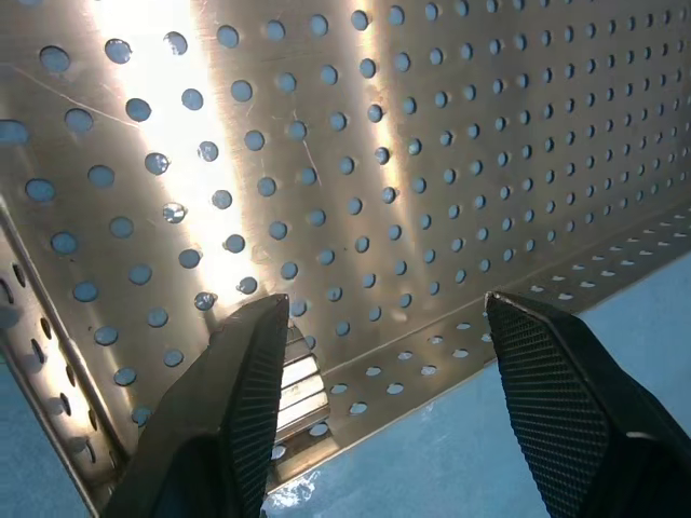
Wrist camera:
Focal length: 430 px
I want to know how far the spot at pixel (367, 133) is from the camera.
Maybe 17 cm.

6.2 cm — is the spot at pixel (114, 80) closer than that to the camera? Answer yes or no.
no

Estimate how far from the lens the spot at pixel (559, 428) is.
Roughly 7 cm.

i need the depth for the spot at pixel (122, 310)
Roughly 14 cm from the viewpoint.

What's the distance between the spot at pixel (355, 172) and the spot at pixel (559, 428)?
12 cm

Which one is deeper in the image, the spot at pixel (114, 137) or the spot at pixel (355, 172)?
Looks like the spot at pixel (355, 172).

